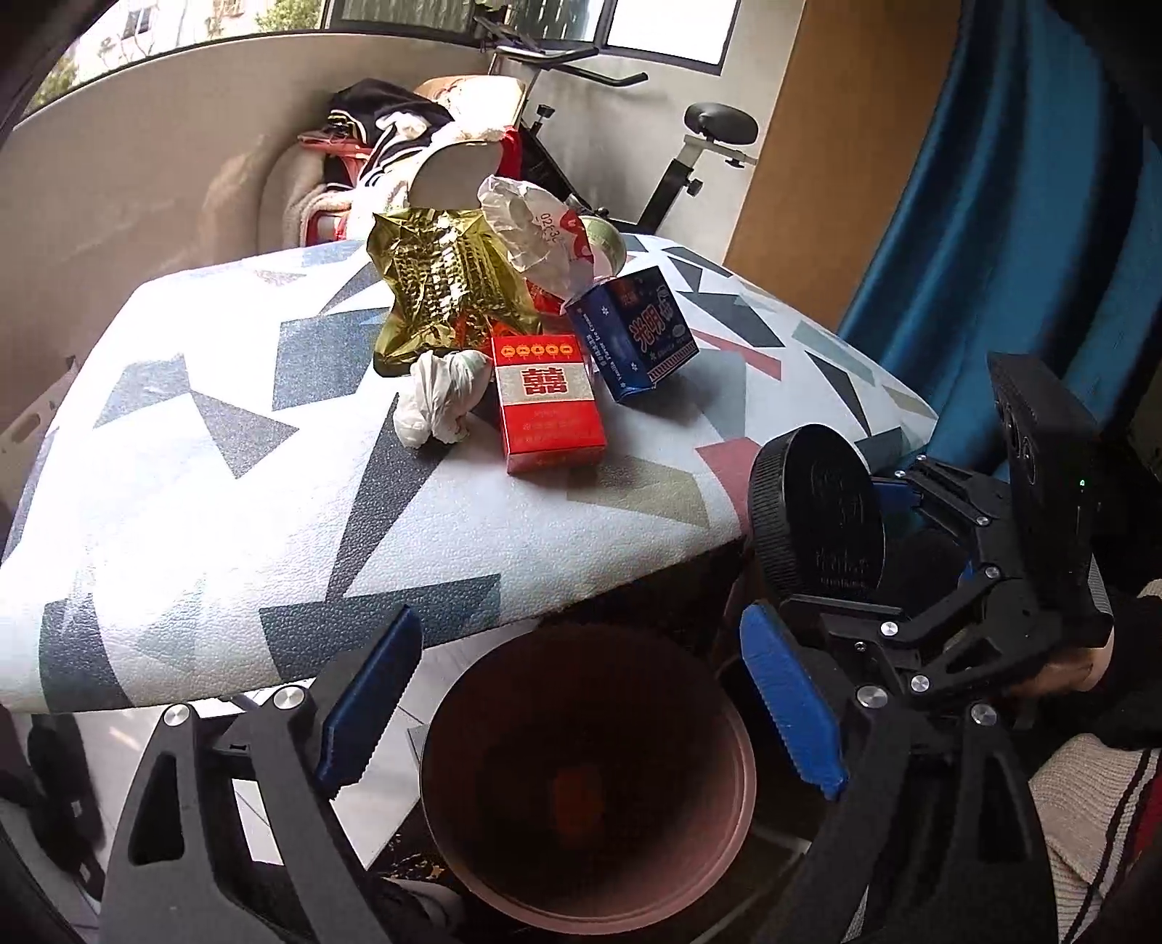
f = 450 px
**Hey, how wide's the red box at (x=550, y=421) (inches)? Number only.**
2.2

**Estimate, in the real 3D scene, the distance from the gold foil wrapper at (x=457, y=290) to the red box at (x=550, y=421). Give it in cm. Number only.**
11.9

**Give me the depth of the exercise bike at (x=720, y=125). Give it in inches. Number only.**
32.5

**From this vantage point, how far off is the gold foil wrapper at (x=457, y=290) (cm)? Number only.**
27.4

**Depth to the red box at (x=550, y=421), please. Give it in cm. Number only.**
24.8

